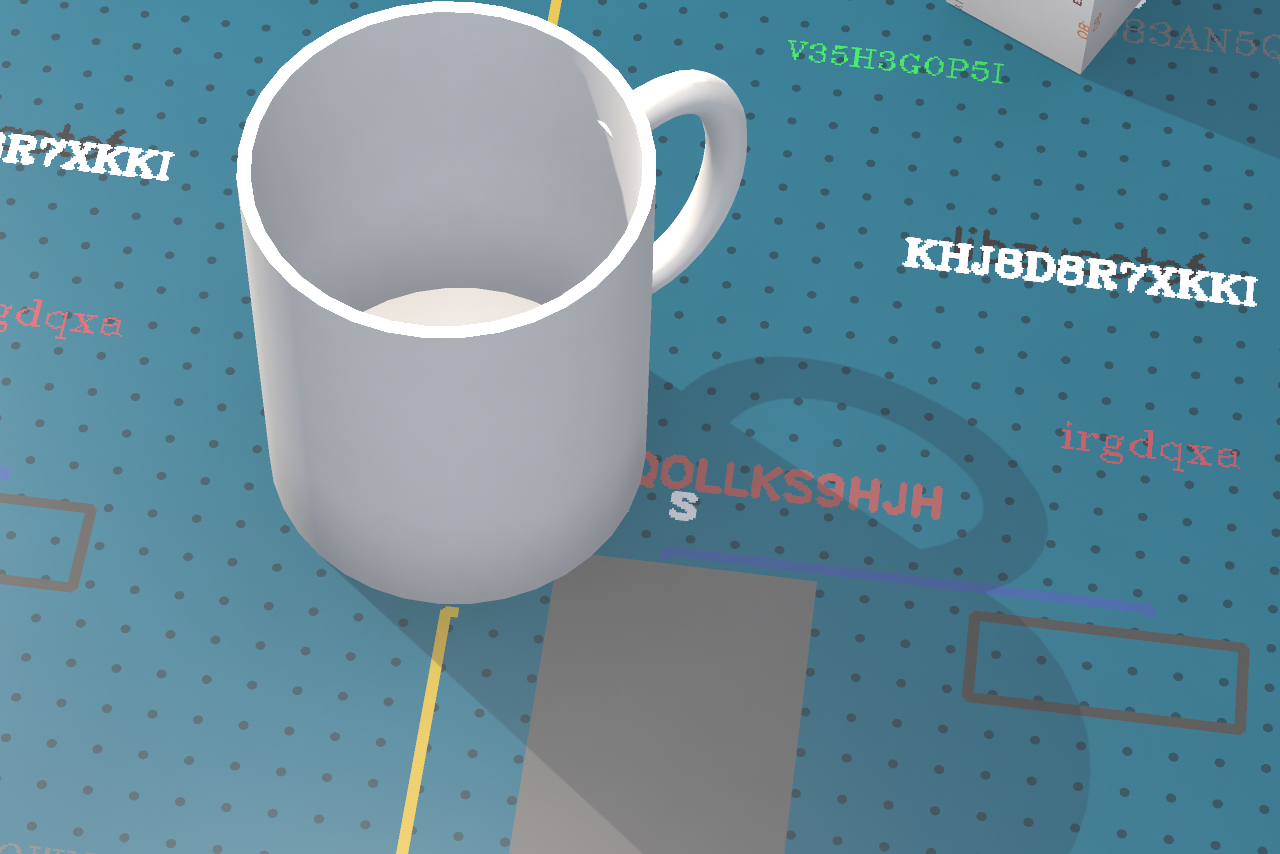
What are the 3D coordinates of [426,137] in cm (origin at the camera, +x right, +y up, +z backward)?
(-5.0, 6.7, -87.2)

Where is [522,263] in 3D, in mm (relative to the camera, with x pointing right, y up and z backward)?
(-28, 40, -911)

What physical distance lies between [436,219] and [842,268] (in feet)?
0.35

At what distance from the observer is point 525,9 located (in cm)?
97.8

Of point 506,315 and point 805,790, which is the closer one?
point 805,790

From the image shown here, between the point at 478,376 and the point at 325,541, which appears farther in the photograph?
the point at 325,541

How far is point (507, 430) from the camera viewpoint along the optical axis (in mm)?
821

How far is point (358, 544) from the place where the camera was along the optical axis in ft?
2.85

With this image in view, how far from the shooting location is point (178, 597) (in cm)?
88.0

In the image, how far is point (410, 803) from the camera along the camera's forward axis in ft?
2.80

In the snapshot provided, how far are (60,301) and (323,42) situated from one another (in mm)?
132

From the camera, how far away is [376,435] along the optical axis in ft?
2.70

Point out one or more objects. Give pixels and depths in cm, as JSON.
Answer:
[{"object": "mug", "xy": [461, 228], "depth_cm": 90.3}]

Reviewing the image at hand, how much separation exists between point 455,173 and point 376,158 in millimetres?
22

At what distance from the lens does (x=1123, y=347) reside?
924 mm

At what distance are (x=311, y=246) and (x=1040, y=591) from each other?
0.622ft

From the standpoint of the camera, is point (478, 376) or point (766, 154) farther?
point (766, 154)

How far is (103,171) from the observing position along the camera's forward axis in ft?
3.11
